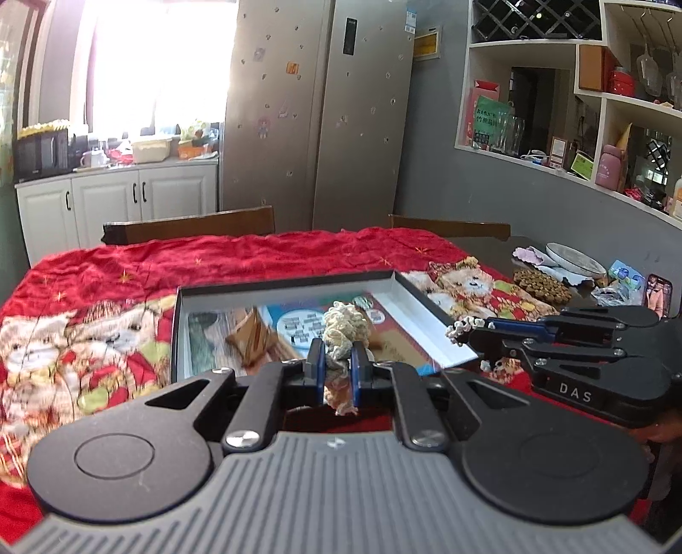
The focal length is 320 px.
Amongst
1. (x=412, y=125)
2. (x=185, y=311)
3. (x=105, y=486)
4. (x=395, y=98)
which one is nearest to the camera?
(x=105, y=486)

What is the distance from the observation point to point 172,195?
1.565m

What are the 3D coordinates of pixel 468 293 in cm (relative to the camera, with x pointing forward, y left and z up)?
(52.3, -23.1, -4.0)

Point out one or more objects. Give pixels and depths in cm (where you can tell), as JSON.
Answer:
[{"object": "plate", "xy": [571, 258], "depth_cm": 74.2}, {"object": "cream crocheted ring", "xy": [343, 328]}, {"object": "black shallow box", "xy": [290, 287], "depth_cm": 42.9}]

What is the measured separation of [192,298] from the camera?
377 millimetres

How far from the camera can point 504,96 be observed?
120.3cm

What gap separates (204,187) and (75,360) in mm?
1531

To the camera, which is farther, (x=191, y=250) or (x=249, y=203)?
(x=249, y=203)

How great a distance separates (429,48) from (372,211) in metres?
0.977

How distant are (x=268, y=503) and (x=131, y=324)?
15.58 inches

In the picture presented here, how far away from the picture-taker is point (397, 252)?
646 mm

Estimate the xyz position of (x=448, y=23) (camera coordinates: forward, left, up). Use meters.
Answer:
(1.170, -0.565, 1.255)

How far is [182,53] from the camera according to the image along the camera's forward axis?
61.91 inches

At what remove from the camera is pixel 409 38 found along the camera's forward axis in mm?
1304

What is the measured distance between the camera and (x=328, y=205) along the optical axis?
1.558 metres

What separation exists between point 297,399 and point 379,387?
2.6 centimetres

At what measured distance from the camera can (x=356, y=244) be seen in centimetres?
66.5

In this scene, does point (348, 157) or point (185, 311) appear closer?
point (185, 311)
